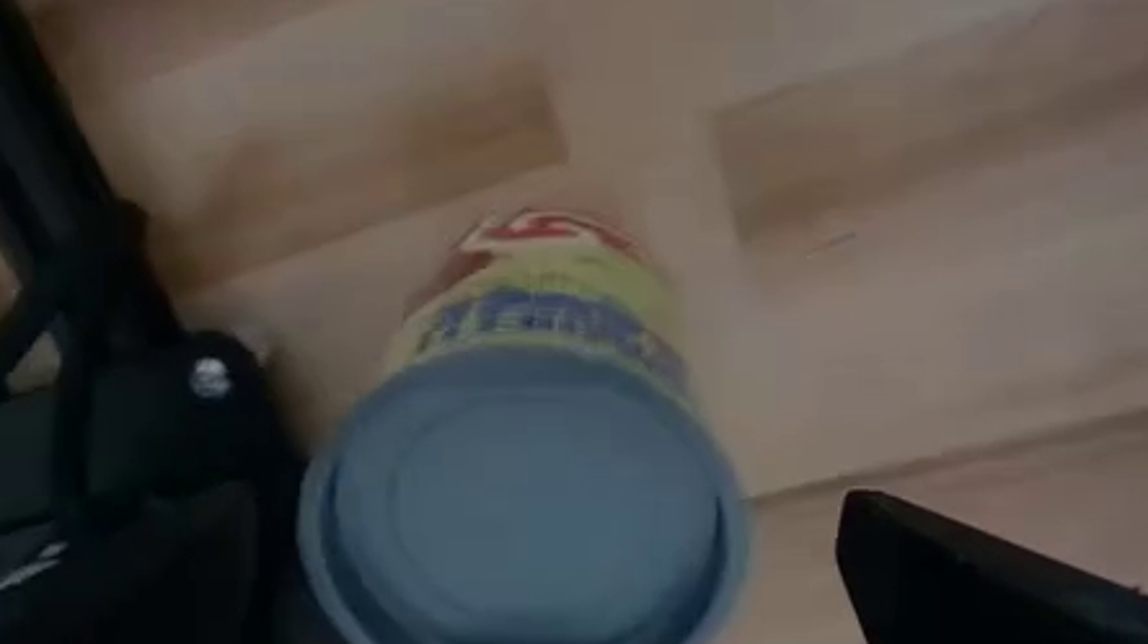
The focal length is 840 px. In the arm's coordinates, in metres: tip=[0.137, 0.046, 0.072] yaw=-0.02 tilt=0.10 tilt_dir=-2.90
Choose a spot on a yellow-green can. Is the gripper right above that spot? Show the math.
Yellow-green can: at (526, 526)
Spot straight below the gripper: (570, 484)
Gap right in the picture ≈ -0.007 m
Gap up in the picture ≈ -0.008 m
Picture right, in the arm's axes = (cos(yaw), sin(yaw)) = (cos(-0.02), sin(-0.02)) = (1.000, -0.020)
Picture up, in the arm's axes = (-sin(yaw), cos(yaw)) = (0.020, 1.000)
Move = gap right * picture right + gap up * picture up = -0.007 * (1.000, -0.020) + (-0.008) * (0.020, 1.000) = (-0.007, -0.008) m
New position = tip + move = (0.137, 0.046) + (-0.007, -0.008) = (0.130, 0.038) m
Length of the move = sqrt((-0.007)^2 + (-0.008)^2) = 0.011 m
Lined up (within 0.02 m)? 0.011 < 0.02, so yes
